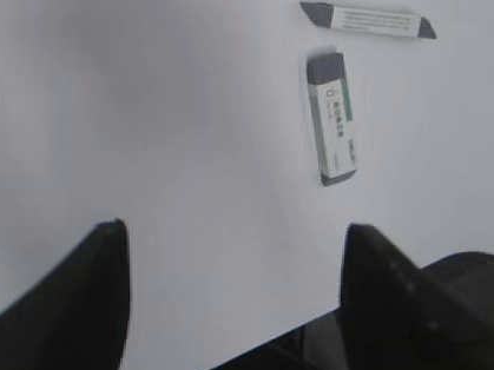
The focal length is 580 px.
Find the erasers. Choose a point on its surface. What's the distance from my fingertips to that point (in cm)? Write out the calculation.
Where the fingertips would meet: at (233, 264), depth ≈ 12.0 cm
Erasers: at (335, 116), depth ≈ 26.2 cm
Ahead = object depth - fingertip depth = 26.2 - 12.0 = 14.2 cm
Right of the fingertips ≈ 4.9 cm
Down from the fingertips ≈ -3.0 cm
Distance = √(ahead² + right² + down²) = √(14.2² + 4.9² + (-3.0)²) = 15.3 cm
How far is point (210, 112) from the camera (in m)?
0.249
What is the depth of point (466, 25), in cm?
28.6
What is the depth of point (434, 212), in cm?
30.7
